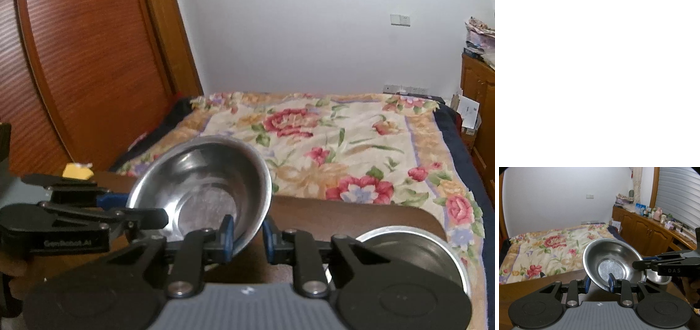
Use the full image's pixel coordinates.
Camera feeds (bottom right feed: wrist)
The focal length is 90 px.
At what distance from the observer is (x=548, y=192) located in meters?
1.209

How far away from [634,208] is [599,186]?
33.20 inches

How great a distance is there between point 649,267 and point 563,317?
0.565ft

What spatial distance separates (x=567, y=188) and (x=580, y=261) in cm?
148.1

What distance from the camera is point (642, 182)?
1.370 m

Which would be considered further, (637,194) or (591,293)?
(637,194)

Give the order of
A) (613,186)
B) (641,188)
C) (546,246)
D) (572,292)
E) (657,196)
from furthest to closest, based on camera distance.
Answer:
(613,186) → (641,188) → (657,196) → (546,246) → (572,292)

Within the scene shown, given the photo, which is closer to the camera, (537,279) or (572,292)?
(572,292)

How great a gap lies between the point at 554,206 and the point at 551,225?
403 millimetres

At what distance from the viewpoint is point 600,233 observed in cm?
110.8

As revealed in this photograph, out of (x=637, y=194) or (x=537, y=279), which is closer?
(x=537, y=279)

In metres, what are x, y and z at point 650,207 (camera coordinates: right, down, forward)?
(0.956, -0.893, 1.429)

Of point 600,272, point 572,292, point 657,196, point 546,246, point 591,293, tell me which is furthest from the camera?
point 657,196

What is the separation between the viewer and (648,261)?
0.170m

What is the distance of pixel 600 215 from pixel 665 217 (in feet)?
4.416

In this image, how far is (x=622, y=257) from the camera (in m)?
0.213

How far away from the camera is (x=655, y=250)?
3.843ft

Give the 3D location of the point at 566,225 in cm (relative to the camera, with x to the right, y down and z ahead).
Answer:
(-70.8, -57.4, 177.0)

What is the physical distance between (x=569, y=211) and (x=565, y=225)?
0.309 metres

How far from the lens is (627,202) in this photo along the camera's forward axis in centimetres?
169.3

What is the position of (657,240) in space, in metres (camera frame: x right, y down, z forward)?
(0.783, -0.183, 1.109)

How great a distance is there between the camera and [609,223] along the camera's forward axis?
76.18 inches

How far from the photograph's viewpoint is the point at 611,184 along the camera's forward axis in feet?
5.185
